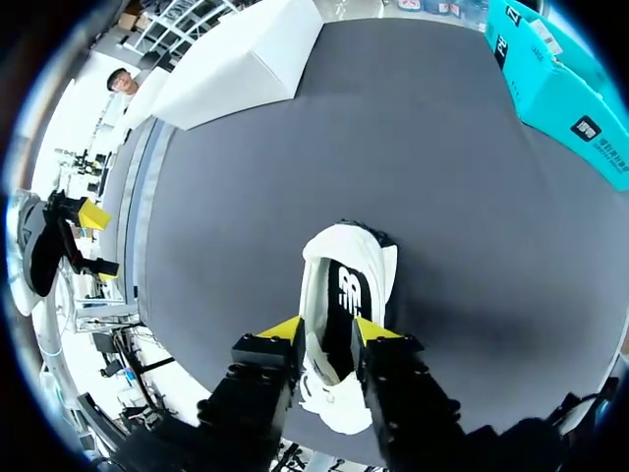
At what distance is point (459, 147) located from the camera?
0.215 m

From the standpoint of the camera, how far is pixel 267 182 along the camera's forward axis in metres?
0.306

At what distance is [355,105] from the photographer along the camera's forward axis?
10.40 inches

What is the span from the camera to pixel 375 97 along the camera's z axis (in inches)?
10.00

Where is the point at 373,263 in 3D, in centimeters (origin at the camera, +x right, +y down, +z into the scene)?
(3.4, 1.6, 15.5)

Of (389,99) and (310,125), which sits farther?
(310,125)

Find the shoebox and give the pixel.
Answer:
[246,59]

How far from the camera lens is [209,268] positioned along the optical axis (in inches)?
13.58

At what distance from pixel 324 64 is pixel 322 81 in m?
0.053

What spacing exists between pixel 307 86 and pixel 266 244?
0.290 meters

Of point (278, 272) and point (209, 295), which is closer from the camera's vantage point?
point (278, 272)

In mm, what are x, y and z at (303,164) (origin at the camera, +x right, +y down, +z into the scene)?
(-38, -114, 287)

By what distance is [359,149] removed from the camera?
0.261 metres

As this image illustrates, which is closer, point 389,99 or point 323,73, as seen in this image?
point 389,99

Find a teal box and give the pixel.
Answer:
[559,88]

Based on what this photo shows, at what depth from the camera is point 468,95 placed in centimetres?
20.5

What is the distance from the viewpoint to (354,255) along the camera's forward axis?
0.155 meters

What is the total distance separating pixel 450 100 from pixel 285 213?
309mm

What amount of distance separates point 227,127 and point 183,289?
0.375 metres
